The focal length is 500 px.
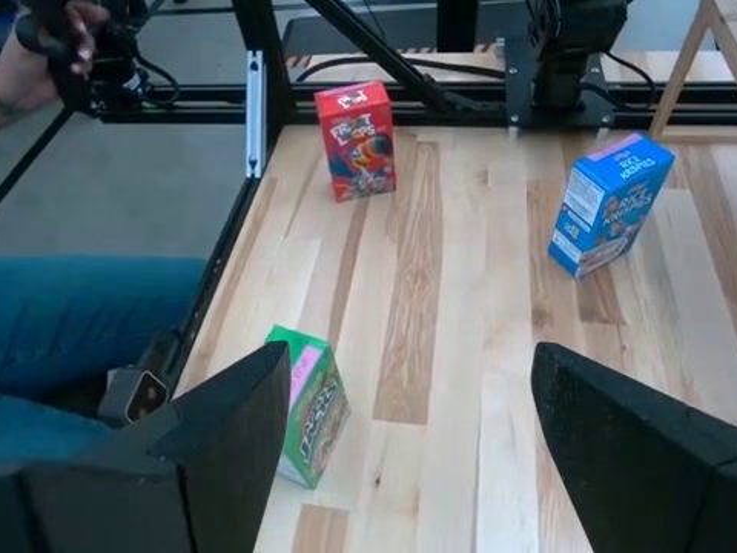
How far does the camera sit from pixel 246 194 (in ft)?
2.05

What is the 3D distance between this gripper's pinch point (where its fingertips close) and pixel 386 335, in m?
0.37

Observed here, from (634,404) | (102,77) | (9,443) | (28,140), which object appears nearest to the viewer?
(634,404)

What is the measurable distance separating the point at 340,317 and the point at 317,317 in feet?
0.08

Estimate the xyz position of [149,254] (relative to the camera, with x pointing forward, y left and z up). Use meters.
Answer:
(1.747, 0.774, 0.079)

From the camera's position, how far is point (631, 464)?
0.07 meters

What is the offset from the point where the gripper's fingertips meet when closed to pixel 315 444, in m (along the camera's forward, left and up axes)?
(0.260, 0.050, -0.106)

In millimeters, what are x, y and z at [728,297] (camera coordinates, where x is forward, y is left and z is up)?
(470, -343, -20)

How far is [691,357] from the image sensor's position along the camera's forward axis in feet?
1.43

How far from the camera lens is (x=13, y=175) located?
6.921 ft

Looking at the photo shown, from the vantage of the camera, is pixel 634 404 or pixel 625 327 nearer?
pixel 634 404

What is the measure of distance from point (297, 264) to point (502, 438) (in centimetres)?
27.6

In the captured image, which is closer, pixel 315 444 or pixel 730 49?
pixel 315 444

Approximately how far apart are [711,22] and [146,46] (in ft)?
9.58

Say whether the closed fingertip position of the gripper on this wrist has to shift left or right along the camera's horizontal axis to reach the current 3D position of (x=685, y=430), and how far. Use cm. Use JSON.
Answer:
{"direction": "right", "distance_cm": 3.3}

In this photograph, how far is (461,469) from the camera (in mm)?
396

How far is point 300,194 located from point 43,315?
14.01 inches

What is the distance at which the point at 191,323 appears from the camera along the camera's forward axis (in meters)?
0.51

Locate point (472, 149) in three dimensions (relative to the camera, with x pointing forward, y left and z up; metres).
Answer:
(0.638, -0.133, 0.162)

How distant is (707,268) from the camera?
1.614 feet

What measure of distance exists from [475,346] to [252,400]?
0.41 meters

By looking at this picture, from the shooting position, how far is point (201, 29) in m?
2.78

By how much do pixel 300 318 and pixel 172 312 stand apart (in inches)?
9.64

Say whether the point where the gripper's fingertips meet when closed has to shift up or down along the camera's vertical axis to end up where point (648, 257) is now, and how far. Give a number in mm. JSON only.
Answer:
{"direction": "up", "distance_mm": 39}

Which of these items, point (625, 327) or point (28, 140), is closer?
point (625, 327)

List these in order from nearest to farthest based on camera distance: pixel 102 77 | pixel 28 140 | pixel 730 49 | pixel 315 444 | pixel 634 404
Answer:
pixel 634 404, pixel 315 444, pixel 730 49, pixel 102 77, pixel 28 140

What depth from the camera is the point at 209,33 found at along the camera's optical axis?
2.75 metres
